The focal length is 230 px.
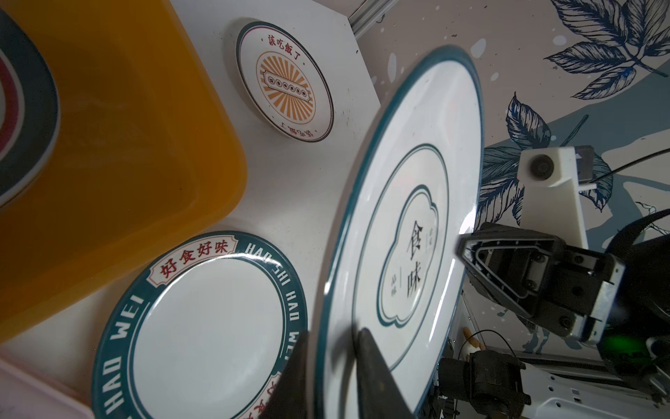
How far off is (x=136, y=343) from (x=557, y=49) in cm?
74.7

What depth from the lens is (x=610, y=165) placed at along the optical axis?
0.46 m

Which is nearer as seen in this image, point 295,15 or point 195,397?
point 195,397

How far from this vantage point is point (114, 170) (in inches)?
7.71

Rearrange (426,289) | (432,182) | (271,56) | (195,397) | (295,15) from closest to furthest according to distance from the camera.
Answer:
(432,182) < (426,289) < (195,397) < (271,56) < (295,15)

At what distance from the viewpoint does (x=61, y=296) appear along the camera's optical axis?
0.12 meters

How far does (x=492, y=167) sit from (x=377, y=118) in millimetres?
628

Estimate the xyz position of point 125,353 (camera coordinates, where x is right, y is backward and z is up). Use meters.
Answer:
(-0.151, -0.170, -0.101)

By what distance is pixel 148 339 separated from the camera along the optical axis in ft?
0.60

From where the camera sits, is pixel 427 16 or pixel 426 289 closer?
pixel 426 289

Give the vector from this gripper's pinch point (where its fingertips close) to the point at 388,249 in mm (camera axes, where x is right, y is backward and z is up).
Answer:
(27, -21, 30)

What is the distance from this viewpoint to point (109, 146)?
0.20m

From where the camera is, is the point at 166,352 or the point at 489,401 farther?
the point at 489,401

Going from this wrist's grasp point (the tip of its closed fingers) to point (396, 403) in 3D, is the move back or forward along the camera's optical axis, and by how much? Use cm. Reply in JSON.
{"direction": "back", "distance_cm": 3.4}

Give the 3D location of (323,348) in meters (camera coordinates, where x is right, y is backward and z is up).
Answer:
(-0.003, -0.071, -0.041)

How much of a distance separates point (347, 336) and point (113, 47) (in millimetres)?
301

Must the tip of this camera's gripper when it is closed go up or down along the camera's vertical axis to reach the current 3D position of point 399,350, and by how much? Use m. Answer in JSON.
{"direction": "down", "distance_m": 0.035}

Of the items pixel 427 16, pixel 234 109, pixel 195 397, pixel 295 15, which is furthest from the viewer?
pixel 427 16

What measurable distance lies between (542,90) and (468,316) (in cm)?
58.2

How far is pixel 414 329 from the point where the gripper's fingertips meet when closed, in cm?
9.8

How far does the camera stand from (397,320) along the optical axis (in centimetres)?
14.0

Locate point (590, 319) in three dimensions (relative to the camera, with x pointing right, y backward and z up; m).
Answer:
(0.188, -0.172, -0.079)

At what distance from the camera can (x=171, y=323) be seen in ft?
0.65

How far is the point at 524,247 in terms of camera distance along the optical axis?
7.41 inches

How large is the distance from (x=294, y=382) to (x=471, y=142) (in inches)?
6.89

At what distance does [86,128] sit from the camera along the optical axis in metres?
0.19

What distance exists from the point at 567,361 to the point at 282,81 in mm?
937
